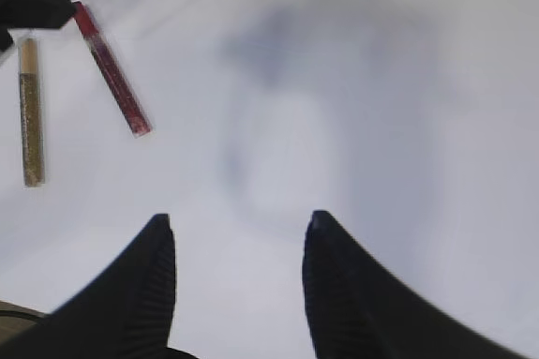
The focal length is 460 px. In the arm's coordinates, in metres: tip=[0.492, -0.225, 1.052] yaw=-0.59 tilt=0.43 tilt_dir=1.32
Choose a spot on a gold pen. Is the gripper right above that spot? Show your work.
Gold pen: pixel (29, 64)
Where the gripper would land: (278, 152)
Gap right in the picture ≈ -0.216 m
Gap up in the picture ≈ 0.076 m
Picture right, in the arm's axes = (cos(yaw), sin(yaw)) = (cos(-0.59), sin(-0.59)) = (0.831, -0.556)
Picture up, in the arm's axes = (-sin(yaw), cos(yaw)) = (0.556, 0.831)
Move = gap right × picture right + gap up × picture up = -0.216 × (0.831, -0.556) + 0.076 × (0.556, 0.831) = (-0.137, 0.183) m
New position = tip + move = (0.492, -0.225) + (-0.137, 0.183) = (0.355, -0.042) m
Length of the move = √((-0.137)² + 0.183²) = 0.229 m
Lined up (within 0.02 m)? 0.229 ≥ 0.02, so no
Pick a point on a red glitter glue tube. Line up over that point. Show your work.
Red glitter glue tube: pixel (121, 90)
Where the gripper would land: (278, 152)
Gap right in the picture ≈ -0.132 m
Gap up in the picture ≈ 0.053 m
Picture right, in the arm's axes = (cos(yaw), sin(yaw)) = (cos(-0.59), sin(-0.59)) = (0.831, -0.556)
Picture up, in the arm's axes = (-sin(yaw), cos(yaw)) = (0.556, 0.831)
Move = gap right × picture right + gap up × picture up = -0.132 × (0.831, -0.556) + 0.053 × (0.556, 0.831) = (-0.080, 0.117) m
New position = tip + move = (0.492, -0.225) + (-0.080, 0.117) = (0.412, -0.108) m
Length of the move = √((-0.080)² + 0.117²) = 0.142 m
Lined up before moving (within 0.02 m)? 0.142 ≥ 0.02, so no
